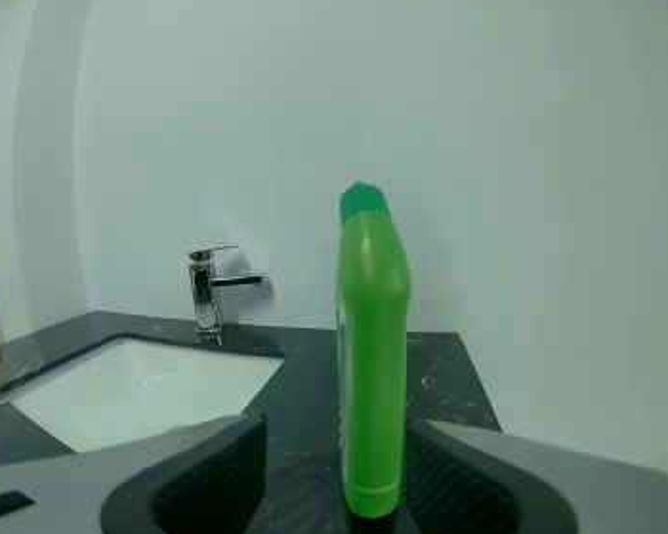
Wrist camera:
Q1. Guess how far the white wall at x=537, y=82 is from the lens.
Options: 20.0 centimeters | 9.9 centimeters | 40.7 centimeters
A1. 40.7 centimeters

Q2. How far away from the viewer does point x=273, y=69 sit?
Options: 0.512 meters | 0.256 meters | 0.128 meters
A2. 0.512 meters

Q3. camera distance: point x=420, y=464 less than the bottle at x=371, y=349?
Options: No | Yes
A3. Yes

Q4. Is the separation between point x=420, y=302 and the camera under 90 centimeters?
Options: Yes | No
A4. Yes

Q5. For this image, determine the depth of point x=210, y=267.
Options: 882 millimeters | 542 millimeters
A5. 542 millimeters

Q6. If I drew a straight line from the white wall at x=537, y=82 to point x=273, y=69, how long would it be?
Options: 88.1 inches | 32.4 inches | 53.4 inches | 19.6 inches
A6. 19.6 inches

